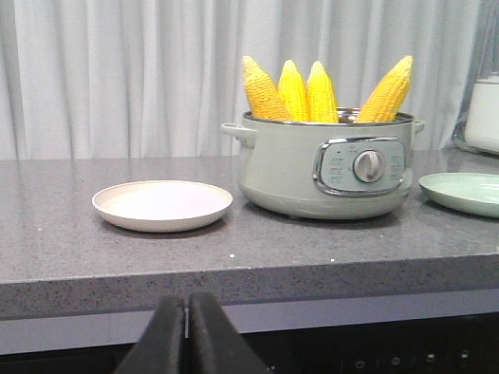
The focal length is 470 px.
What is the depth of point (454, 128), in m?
1.172
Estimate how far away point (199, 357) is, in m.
0.092
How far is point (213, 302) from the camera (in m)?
0.111
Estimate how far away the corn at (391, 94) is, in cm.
68.1
